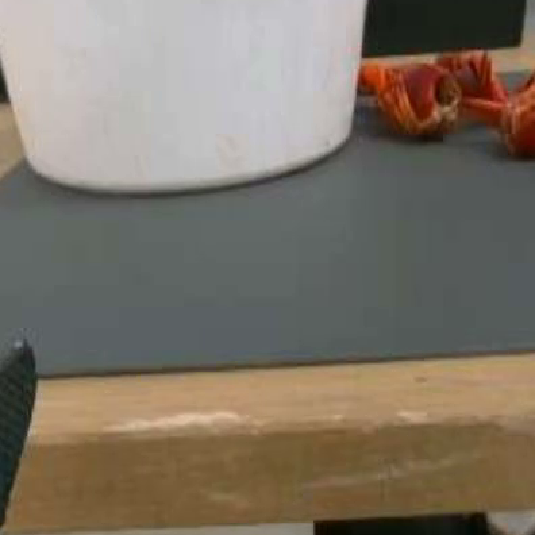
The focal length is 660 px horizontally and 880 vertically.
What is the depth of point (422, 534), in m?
1.218
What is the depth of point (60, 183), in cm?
32.6
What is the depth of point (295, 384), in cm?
16.6
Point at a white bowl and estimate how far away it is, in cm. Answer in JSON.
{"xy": [173, 45], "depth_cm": 27.7}
